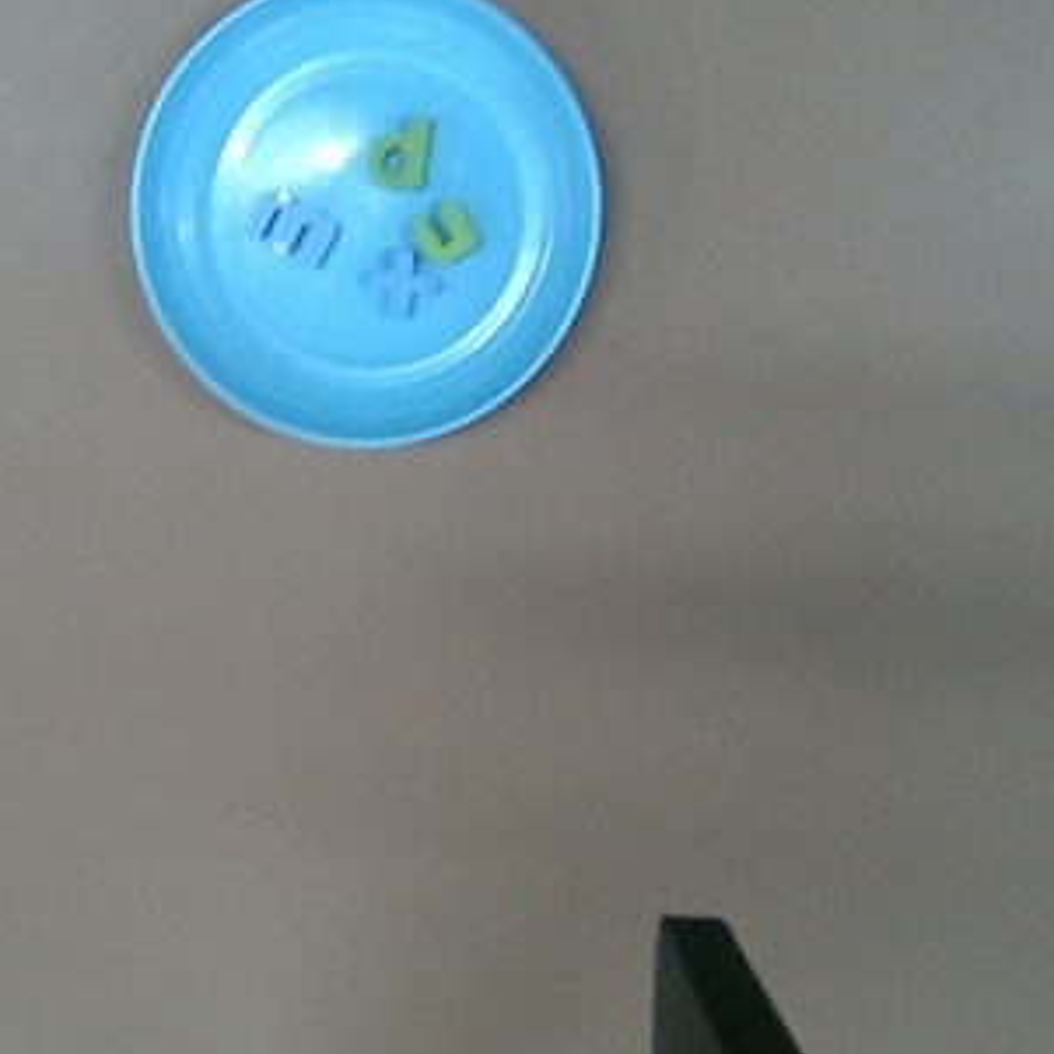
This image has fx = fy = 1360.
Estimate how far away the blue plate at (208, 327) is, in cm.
57.8
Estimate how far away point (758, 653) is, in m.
0.624
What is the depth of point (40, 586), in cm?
64.1
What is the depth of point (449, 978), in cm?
66.6
